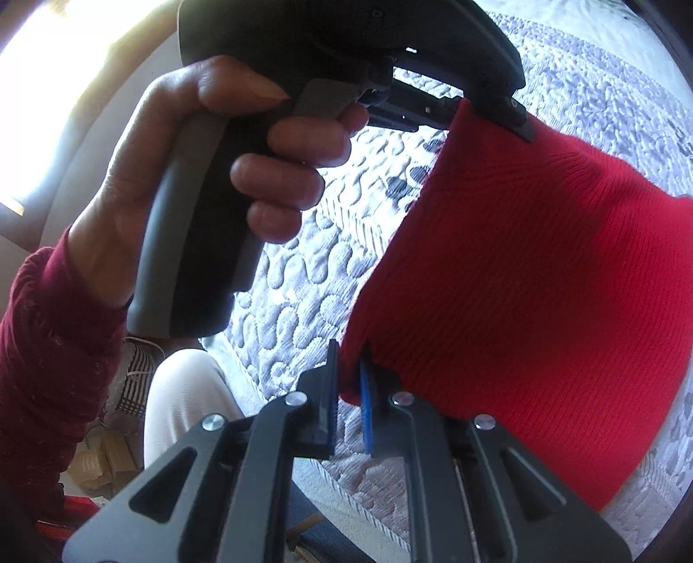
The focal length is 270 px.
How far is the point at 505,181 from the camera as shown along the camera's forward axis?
11.2cm

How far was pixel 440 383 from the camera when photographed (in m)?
0.12

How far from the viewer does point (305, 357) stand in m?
0.20

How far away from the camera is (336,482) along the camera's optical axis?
0.17 meters

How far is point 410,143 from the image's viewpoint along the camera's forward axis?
0.23 metres

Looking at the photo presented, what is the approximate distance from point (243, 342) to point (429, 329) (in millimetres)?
185

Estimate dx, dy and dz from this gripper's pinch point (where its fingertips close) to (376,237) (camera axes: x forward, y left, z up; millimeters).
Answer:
(82, -22, 75)

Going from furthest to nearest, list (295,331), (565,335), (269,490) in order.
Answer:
(295,331) > (565,335) > (269,490)

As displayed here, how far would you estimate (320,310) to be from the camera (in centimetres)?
20.7

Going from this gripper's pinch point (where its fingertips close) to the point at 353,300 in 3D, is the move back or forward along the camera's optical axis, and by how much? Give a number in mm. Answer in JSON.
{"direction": "forward", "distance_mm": 69}

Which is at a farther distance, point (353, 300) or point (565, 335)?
point (353, 300)

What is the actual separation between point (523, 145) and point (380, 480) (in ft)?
0.75

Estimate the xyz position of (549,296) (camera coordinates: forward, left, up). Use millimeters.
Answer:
(111, -107, -6)

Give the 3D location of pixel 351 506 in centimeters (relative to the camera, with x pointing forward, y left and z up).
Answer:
(15.7, -0.3, -17.6)

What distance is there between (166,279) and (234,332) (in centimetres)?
19.2

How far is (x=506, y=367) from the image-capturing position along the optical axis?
4.44 inches

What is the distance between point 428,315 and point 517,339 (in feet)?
0.17

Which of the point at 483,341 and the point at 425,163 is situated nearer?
the point at 483,341

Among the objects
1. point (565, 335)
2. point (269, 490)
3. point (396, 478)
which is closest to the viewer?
point (269, 490)

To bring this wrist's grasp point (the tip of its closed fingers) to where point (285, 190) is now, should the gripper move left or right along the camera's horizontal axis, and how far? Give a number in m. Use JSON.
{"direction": "left", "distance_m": 0.020}

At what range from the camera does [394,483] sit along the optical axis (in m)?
0.15

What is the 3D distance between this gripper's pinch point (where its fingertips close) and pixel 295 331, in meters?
0.09

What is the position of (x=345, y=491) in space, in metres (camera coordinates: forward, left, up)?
(0.161, 0.001, -0.160)

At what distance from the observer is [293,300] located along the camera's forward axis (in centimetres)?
22.1

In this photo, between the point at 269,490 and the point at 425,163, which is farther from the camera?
the point at 425,163

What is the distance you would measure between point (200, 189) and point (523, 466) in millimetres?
119
